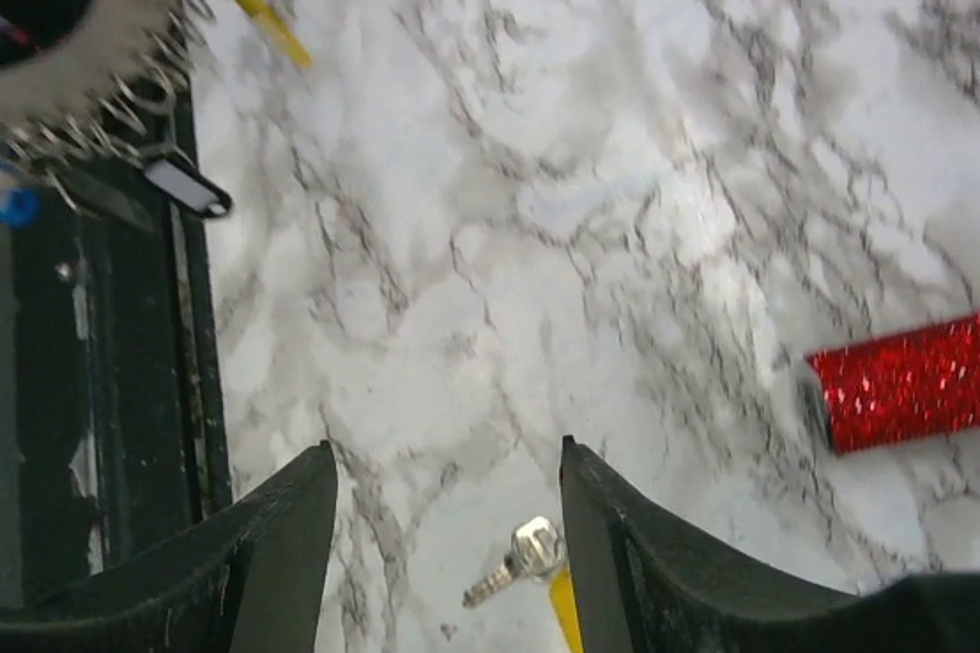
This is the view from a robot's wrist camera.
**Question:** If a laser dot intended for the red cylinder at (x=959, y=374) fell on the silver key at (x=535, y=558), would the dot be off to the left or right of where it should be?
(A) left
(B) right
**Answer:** A

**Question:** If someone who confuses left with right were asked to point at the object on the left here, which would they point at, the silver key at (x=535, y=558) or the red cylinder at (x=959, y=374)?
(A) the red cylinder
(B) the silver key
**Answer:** A

